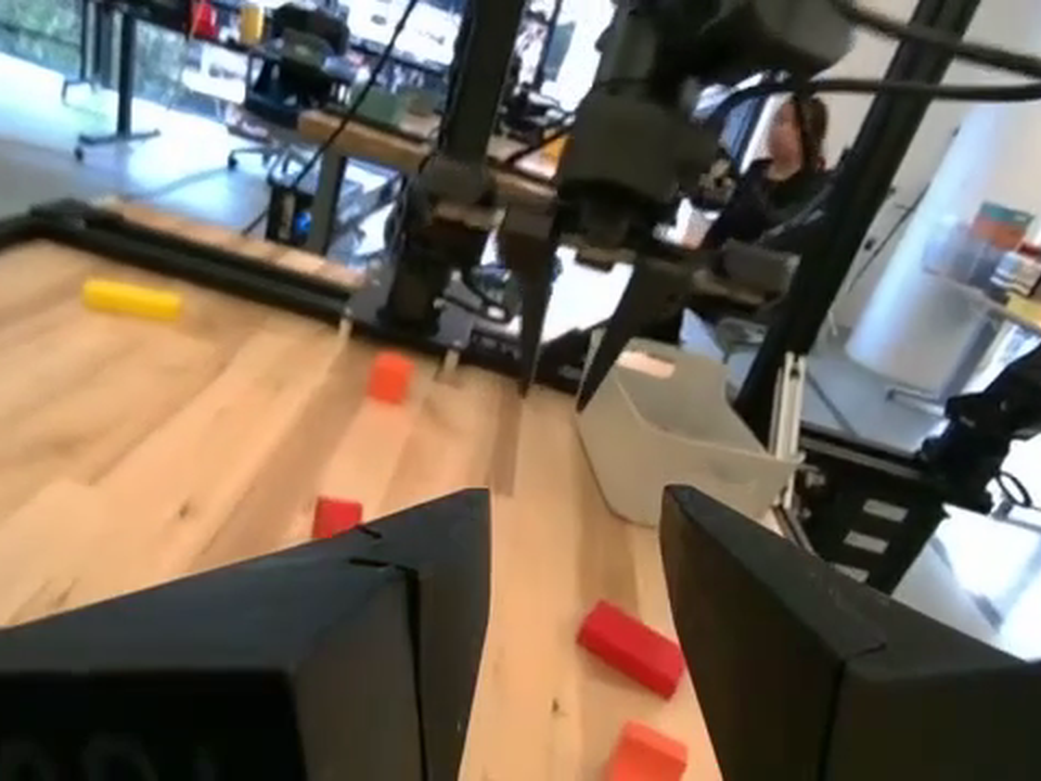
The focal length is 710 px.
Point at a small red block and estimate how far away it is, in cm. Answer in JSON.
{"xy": [619, 638], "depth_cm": 40.1}
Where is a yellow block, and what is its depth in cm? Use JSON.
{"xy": [111, 296], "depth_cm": 59.4}
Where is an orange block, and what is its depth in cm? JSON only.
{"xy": [391, 369], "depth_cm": 59.7}
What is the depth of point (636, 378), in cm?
67.7
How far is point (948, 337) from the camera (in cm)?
384.4
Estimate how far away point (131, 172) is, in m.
3.575
